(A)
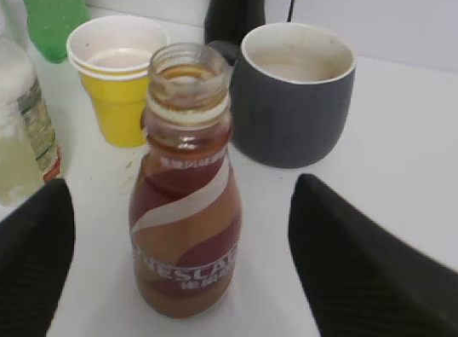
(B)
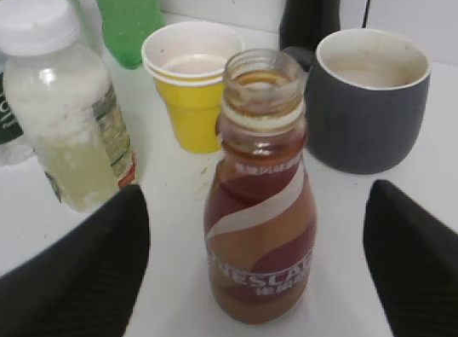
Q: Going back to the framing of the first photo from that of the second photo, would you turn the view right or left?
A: Right
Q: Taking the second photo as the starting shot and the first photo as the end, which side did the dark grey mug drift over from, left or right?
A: Right
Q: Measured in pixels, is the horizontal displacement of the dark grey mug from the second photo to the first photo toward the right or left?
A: Left
